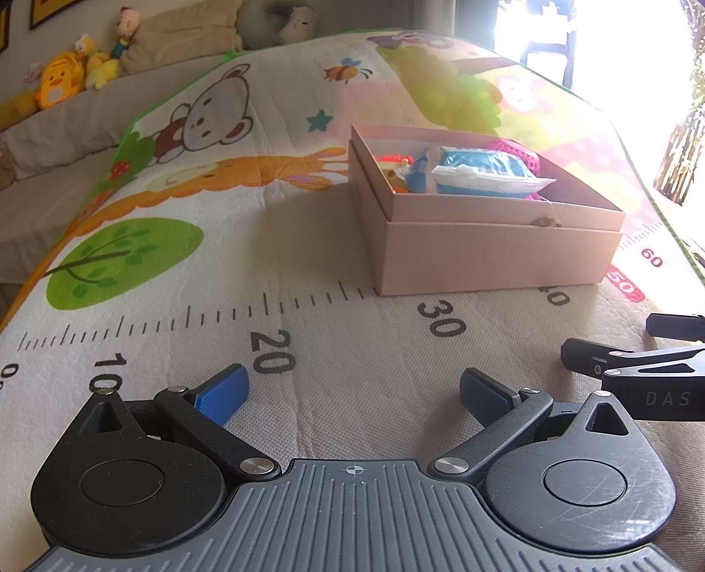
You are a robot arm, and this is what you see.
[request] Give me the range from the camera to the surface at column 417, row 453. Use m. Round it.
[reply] Along the camera's viewing axis, the surface at column 417, row 453 is 0.13 metres out.
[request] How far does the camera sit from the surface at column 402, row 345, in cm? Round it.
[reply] The depth of the surface at column 402, row 345 is 17 centimetres.
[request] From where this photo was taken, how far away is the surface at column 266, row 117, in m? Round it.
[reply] The surface at column 266, row 117 has a depth from the camera of 0.51 metres.
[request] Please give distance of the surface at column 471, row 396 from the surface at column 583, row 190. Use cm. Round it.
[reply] In the real scene, the surface at column 471, row 396 and the surface at column 583, row 190 are separated by 23 centimetres, point to point.
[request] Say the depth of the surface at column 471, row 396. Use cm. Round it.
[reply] The surface at column 471, row 396 sits 12 centimetres from the camera.
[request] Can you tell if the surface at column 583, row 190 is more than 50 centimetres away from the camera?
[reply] no
